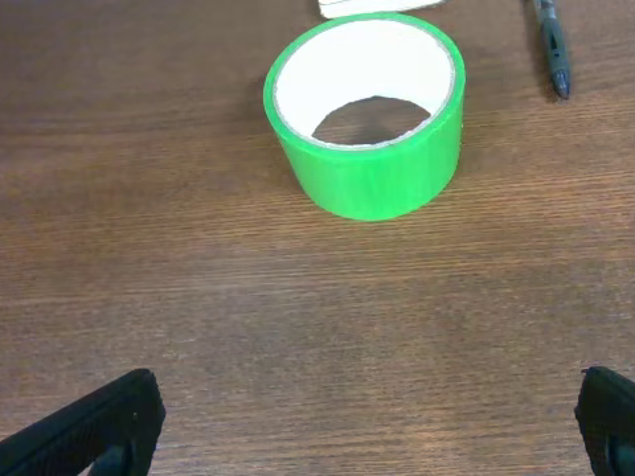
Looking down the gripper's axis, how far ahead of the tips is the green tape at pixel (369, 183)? Approximately 10.5 centimetres.
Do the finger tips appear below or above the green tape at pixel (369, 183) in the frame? Below.
